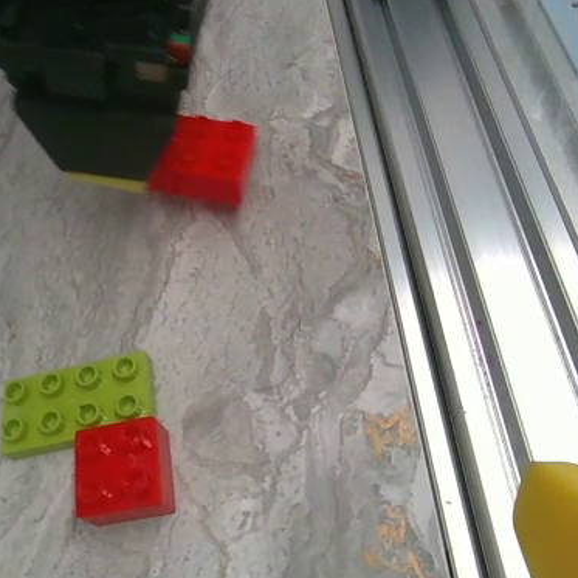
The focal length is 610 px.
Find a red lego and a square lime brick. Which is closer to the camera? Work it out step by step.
Red lego: pixel (124, 482), depth: about 21.3 cm
Square lime brick: pixel (51, 405), depth: about 24.6 cm
Compare the depths: 21.3 < 24.6
Closer: red lego
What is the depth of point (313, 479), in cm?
21.7
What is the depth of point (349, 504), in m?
0.210
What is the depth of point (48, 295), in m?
0.287
